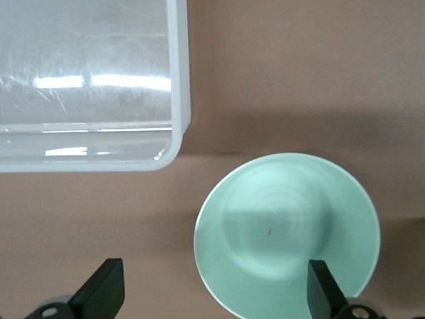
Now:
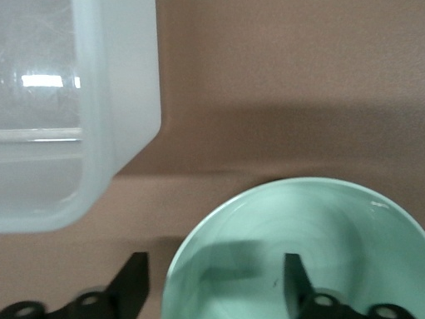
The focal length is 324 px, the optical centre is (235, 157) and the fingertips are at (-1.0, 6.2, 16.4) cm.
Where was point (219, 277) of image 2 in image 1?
[230, 227]
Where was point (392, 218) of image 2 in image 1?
[347, 184]
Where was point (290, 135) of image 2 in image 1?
[280, 127]
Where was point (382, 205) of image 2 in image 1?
[341, 174]
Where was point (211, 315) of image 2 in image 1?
[225, 254]
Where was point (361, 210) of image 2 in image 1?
[328, 179]
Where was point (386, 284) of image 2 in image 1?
[344, 233]
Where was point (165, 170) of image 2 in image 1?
[193, 151]
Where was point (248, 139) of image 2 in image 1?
[250, 130]
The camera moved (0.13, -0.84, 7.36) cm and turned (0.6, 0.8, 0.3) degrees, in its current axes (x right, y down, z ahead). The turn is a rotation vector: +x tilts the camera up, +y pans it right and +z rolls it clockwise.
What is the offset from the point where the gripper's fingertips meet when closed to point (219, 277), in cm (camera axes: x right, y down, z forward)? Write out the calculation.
Match in image 1: (230, 227)
Lens distortion: small
Corrected for the turn = (230, 227) rotated by (-0.6, -0.8, -0.3) degrees = (226, 231)
Parallax in y = 231 - 277 = -46 px
Pixels from centre = 231 - 157 = 74 px
Depth = (focal length * move down - pixels from centre * move ahead) / parallax = (324 * (-0.84) - 74 * 7.36) / (-46) = (-272.16 - 544.64) / (-46) = -816.8 / (-46) = 17.8 cm
Right of the camera = (x - centre x) * depth / focal length = (219 - 235) * 17.8 / 324 = -0.9 cm
Down from the camera = (y - centre y) * depth / focal length = (277 - 157) * 17.8 / 324 = 6.6 cm
Offset = (right, down, depth) - fingertips = (-0.9, 6.6, 17.8) - (-1.0, 6.2, 16.4) = (0.1, 0.4, 1.4) cm
Between the fingers? maybe
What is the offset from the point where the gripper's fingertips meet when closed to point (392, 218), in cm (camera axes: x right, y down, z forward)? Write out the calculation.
Match in image 1: (347, 184)
Lens distortion: small
Corrected for the turn = (347, 184) rotated by (-0.6, -0.8, -0.3) degrees = (342, 187)
Parallax in x = 342 - 392 = -50 px
Pixels from centre = 342 - 235 = 107 px
Depth = (focal length * move right - pixels from centre * move ahead) / parallax = (324 * 0.13 - 107 * 7.36) / (-50) = (42.12 - 787.52) / (-50) = -745.4 / (-50) = 14.9 cm
Right of the camera = (x - centre x) * depth / focal length = (392 - 235) * 14.9 / 324 = 7.2 cm
Down from the camera = (y - centre y) * depth / focal length = (218 - 157) * 14.9 / 324 = 2.8 cm
Offset = (right, down, depth) - fingertips = (7.2, 2.8, 14.9) - (-1.0, 6.2, 16.4) = (8.2, -3.4, -1.5) cm
Between the fingers? no
